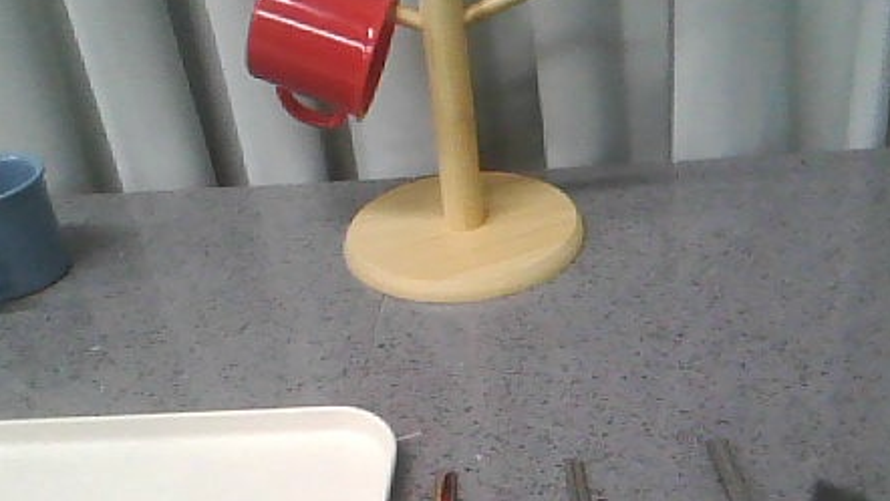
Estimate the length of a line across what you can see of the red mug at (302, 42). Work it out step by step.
Actual span ≈ 7.0 cm
Edge pixels: (250, 27), (381, 66)
Span in pixels = √((381 − 250)² + (66 − 27)²) = 137 px
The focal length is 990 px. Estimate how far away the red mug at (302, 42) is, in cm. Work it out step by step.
Depth = focal length × actual span ÷ span in pixels = 990 × 7.0 ÷ 137 = 50.6 cm
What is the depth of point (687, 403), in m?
0.472
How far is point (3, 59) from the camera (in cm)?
68.1
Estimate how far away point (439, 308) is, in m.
0.554
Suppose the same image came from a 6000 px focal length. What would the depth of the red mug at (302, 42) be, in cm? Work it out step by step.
Depth = focal length × actual span ÷ span in pixels = 6000 × 7.0 ÷ 137 = 306.6 cm
